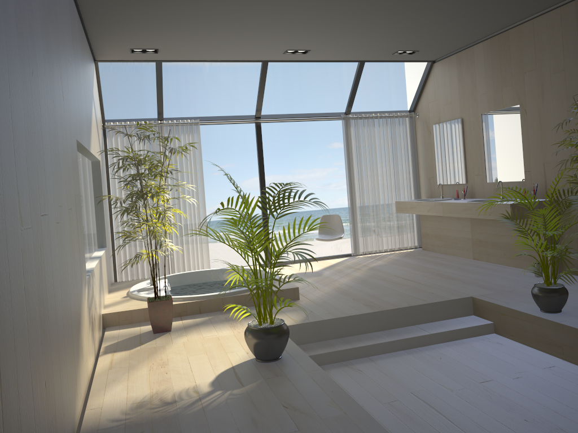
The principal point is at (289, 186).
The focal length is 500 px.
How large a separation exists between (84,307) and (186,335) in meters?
1.02

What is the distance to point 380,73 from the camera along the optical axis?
17.6 m

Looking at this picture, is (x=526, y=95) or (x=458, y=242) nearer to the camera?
(x=526, y=95)

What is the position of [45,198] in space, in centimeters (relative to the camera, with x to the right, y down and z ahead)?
(-104, 5, 214)

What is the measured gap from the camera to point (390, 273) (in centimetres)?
590

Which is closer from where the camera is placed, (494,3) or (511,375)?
(511,375)

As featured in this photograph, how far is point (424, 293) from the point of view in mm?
4793

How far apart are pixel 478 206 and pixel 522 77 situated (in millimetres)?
1513

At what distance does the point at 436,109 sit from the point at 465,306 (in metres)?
3.51

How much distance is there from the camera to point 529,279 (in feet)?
16.5

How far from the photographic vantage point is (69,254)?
270 cm

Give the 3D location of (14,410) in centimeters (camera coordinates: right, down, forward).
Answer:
(-78, 64, 143)

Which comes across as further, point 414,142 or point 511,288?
point 414,142

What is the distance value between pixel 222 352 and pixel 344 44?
3.94m

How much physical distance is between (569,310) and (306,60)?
4.23m

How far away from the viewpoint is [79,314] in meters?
2.93

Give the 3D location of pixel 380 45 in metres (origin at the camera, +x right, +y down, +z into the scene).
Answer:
(1.11, -1.73, 6.10)

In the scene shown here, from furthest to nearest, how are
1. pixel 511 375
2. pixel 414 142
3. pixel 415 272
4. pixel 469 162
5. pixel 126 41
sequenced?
1. pixel 414 142
2. pixel 469 162
3. pixel 415 272
4. pixel 126 41
5. pixel 511 375

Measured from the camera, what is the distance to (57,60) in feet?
9.28

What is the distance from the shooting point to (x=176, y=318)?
4520 mm

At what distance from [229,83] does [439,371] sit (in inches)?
588

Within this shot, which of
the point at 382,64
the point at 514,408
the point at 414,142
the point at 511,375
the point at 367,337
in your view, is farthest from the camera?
the point at 382,64

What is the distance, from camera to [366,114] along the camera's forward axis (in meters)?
7.42
